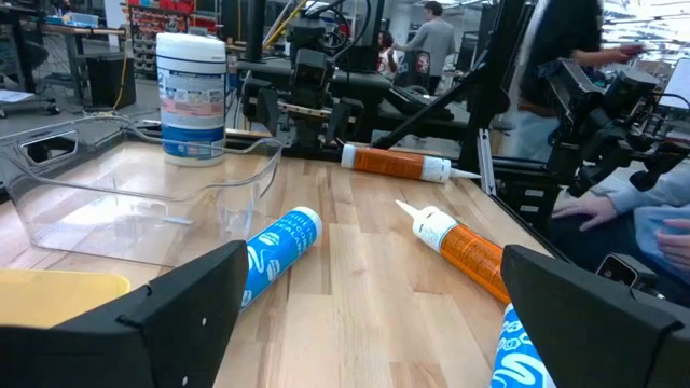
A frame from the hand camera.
- jaw tips to the orange label at (x=472, y=253) forward along the approach axis (meters): 0.25
- L/R offset from the fingertips to the orange label at (x=472, y=253) (meters; use signs: + is left): -0.13
